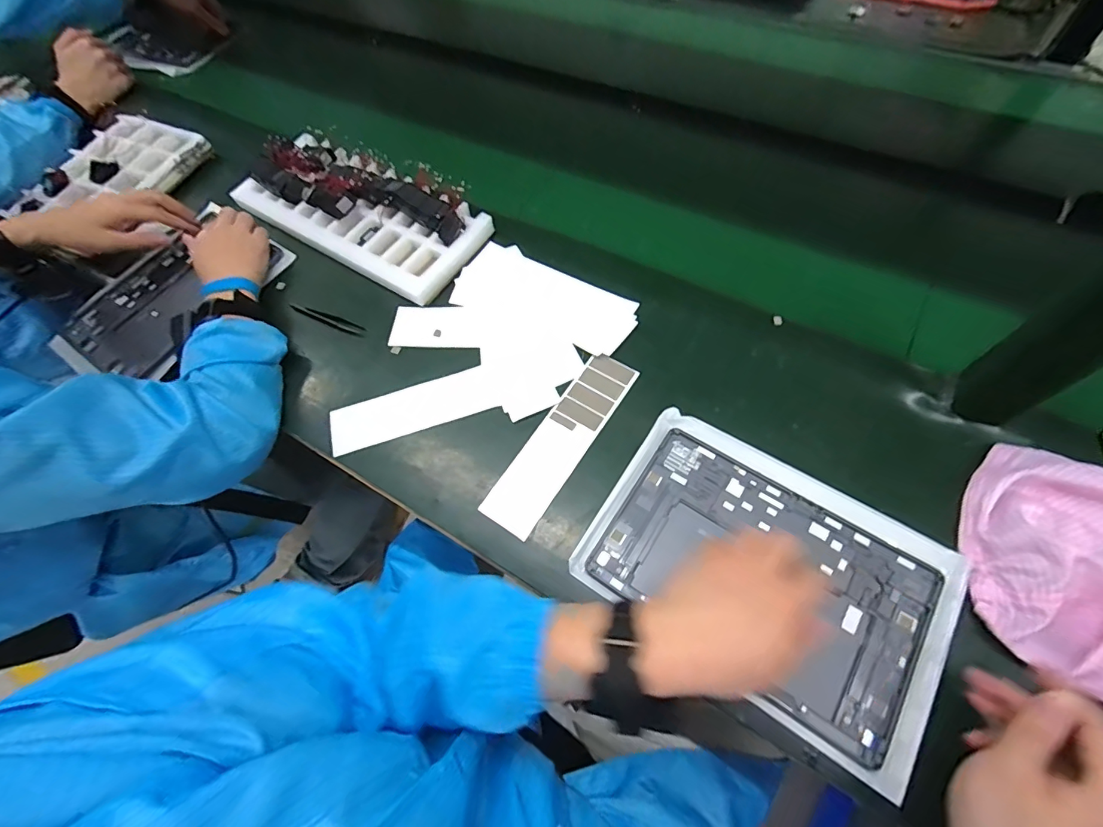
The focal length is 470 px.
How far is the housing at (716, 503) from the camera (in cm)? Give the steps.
Opposite edges: (619, 504), (908, 680)
Physical size parallel to the image plane ≈ 29.7 cm
Size in pixels = √((908 - 619)² + (680 - 504)²) = 338 px
Distance from the camera = focal length × physical size / size in pixels = 470 × 29.7 / 338 = 41.3 cm
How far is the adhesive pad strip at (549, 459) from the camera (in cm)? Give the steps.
Opposite edges: (614, 360), (500, 526)
Physical size parallel to the image plane ≈ 21.0 cm
Size in pixels = √((614 - 500)² + (526 - 360)²) = 201 px
Distance from the camera = focal length × physical size / size in pixels = 470 × 21.0 / 201 = 49.1 cm
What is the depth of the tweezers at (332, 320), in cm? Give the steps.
Opposite edges: (291, 304), (364, 334)
Physical size parallel to the image plane ≈ 10.0 cm
Size in pixels = √((364 - 291)² + (334 - 304)²) = 79 px
Distance from the camera = focal length × physical size / size in pixels = 470 × 10.0 / 79 = 59.5 cm
